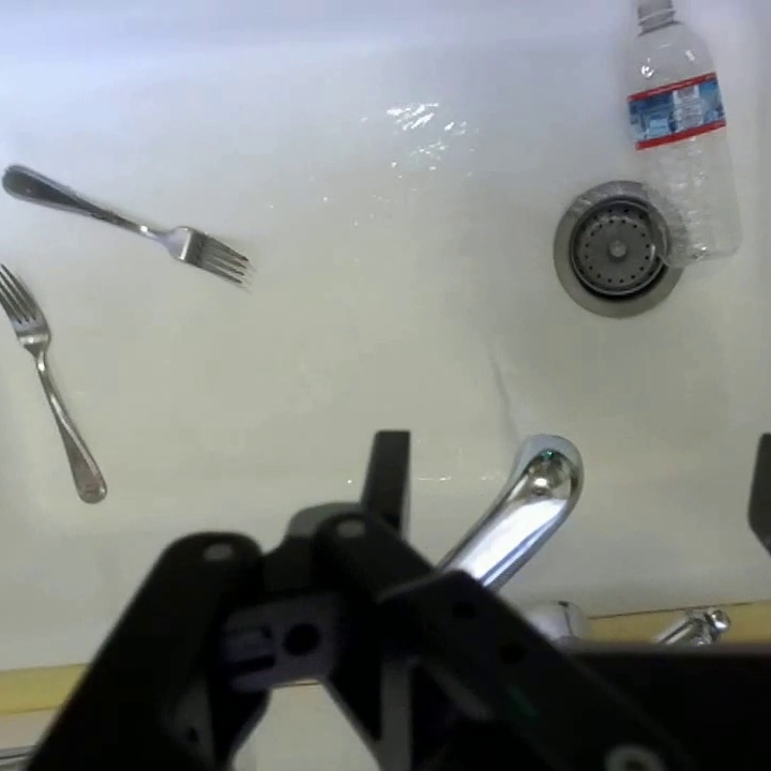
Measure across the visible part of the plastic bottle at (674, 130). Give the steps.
Physical span ~ 6.5 cm
Endpoints: (636, 138), (725, 121)
Span in pixels = sqrt((725 - 636)**2 + (138 - 121)**2) = 91 px
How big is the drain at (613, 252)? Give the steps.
Physical span ~ 11.1 cm
Endpoints: (577, 197), (650, 306)
Span in pixels = sqrt((650 - 577)**2 + (306 - 197)**2) = 131 px
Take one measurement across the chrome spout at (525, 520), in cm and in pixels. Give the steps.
Physical span ~ 2.6 cm
Endpoints: (495, 499), (548, 536)
Span in pixels = sqrt((548 - 495)**2 + (536 - 499)**2) = 65 px
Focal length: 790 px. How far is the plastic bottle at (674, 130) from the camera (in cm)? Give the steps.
Depth = focal length * physical span / span in pixels = 790 * 6.5 / 91 = 56.4 cm
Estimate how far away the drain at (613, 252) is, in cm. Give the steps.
Depth = focal length * physical span / span in pixels = 790 * 11.1 / 131 = 66.9 cm
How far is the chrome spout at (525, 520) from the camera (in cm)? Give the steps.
Depth = focal length * physical span / span in pixels = 790 * 2.6 / 65 = 31.6 cm
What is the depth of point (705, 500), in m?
0.663
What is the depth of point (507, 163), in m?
0.634
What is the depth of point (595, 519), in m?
0.617
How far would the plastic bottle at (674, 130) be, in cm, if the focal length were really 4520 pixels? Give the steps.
Depth = focal length * physical span / span in pixels = 4520 * 6.5 / 91 = 322.9 cm
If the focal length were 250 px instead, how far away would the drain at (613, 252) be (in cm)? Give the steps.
Depth = focal length * physical span / span in pixels = 250 * 11.1 / 131 = 21.2 cm
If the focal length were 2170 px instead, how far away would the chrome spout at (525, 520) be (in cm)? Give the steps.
Depth = focal length * physical span / span in pixels = 2170 * 2.6 / 65 = 86.8 cm
